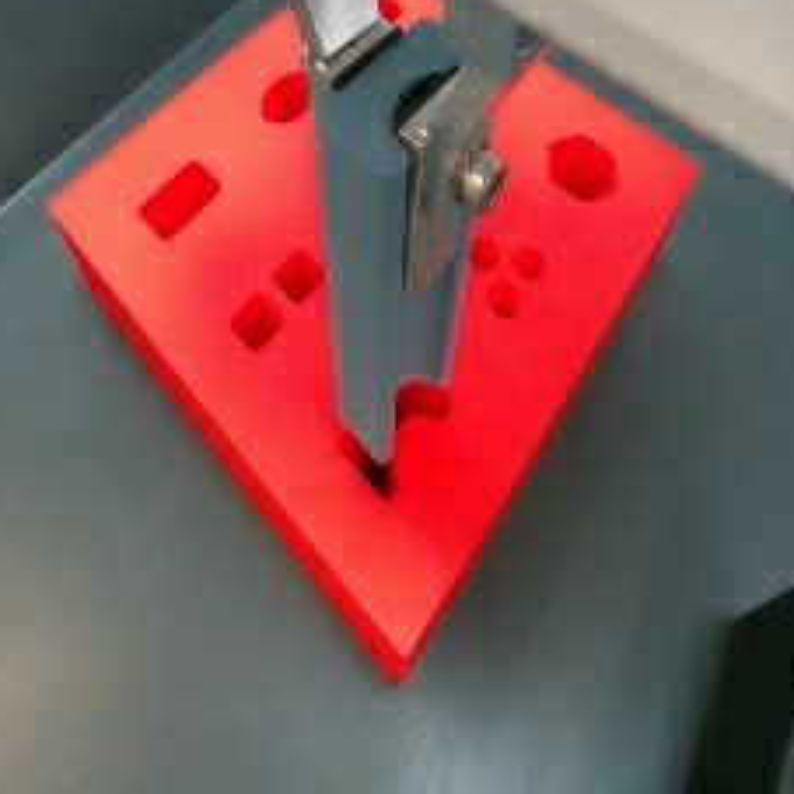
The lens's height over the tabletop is 23.7 cm.
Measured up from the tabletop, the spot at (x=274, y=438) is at 4.9 cm.
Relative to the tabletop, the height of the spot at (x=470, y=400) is 4.9 cm.
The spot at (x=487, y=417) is 4.9 cm above the tabletop.
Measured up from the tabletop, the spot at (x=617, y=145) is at 5.0 cm.
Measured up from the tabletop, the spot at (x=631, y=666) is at 0.0 cm.
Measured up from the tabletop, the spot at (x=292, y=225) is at 5.0 cm.
